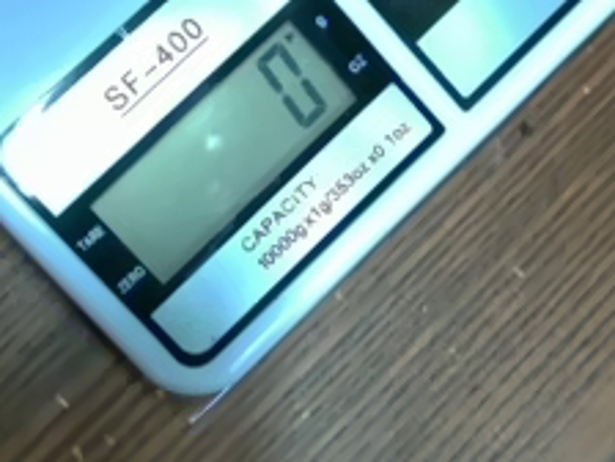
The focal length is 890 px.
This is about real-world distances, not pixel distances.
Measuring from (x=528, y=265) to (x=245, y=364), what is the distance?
6.6 cm

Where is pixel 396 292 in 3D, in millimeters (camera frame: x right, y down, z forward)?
(18, 13, 186)

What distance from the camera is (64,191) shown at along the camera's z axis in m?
0.157

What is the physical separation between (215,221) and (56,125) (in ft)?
0.110

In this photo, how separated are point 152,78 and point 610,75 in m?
0.101

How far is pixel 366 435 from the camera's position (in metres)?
0.182

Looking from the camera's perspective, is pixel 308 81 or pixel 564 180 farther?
pixel 564 180

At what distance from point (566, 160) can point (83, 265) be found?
0.105 meters

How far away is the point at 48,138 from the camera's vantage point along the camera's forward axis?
157 mm

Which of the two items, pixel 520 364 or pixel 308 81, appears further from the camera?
pixel 520 364

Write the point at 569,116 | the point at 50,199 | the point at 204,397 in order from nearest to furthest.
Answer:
the point at 50,199, the point at 204,397, the point at 569,116

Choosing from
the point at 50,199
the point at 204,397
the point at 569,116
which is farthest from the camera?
the point at 569,116

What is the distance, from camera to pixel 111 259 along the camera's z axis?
15.9cm

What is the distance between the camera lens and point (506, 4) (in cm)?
18.0

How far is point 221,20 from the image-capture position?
165mm

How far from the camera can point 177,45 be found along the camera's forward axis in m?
0.163

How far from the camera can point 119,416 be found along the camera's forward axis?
173 mm

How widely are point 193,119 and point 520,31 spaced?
67 millimetres

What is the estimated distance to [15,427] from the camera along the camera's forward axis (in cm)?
16.9

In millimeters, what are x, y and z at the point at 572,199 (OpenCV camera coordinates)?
(55, -6, 196)

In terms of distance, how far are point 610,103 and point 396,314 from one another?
6.6 cm

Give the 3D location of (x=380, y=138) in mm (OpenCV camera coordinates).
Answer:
(13, -17, 173)
